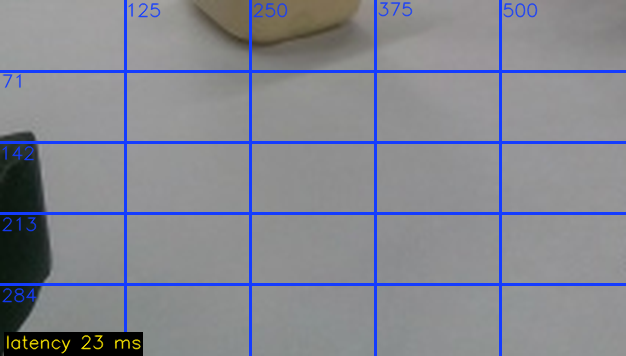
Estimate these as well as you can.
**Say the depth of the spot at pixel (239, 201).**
9.3 in

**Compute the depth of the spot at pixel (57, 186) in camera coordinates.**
9.1 in

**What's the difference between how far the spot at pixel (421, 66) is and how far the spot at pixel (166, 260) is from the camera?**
4.3 in

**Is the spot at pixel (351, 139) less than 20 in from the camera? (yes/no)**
yes

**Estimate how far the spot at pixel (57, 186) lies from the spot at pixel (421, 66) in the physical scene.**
7.2 in

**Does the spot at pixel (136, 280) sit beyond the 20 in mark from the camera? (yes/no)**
no

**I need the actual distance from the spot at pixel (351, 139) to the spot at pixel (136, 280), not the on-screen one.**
4.3 in

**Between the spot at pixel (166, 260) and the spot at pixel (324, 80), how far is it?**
5.1 in

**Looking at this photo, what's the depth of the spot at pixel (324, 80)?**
11.9 in

